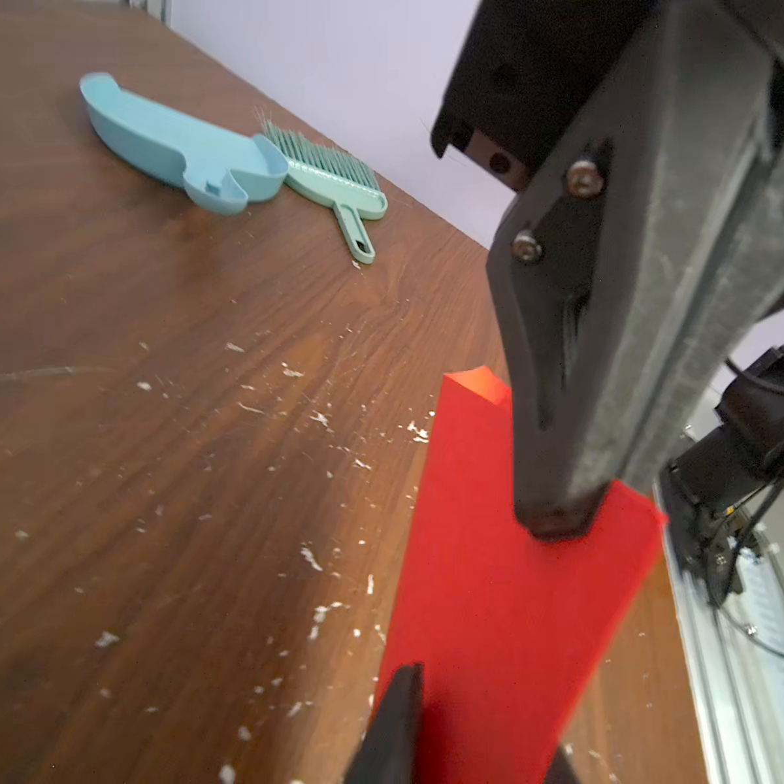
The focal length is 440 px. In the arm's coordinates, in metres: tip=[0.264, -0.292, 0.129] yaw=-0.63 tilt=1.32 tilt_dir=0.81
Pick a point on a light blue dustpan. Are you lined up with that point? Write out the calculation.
Light blue dustpan: pixel (227, 167)
Going straight down, the gripper lands at: (454, 676)
Error right in the image ≈ -0.156 m
Error up in the image ≈ 0.336 m
Image right, in the arm's axes = (cos(yaw), sin(yaw)) = (cos(-0.63), sin(-0.63)) = (0.808, -0.589)
Image up, in the arm's axes = (-sin(yaw), cos(yaw)) = (0.589, 0.808)
Move = error right × image right + error up × image up = -0.156 × (0.808, -0.589) + 0.336 × (0.589, 0.808) = (0.072, 0.363) m
New position = tip + move = (0.264, -0.292) + (0.072, 0.363) = (0.336, 0.071) m
Length of the move = √(0.072² + 0.363²) = 0.370 m
Lined up (within 0.02 m)? 0.370 ≥ 0.02, so no
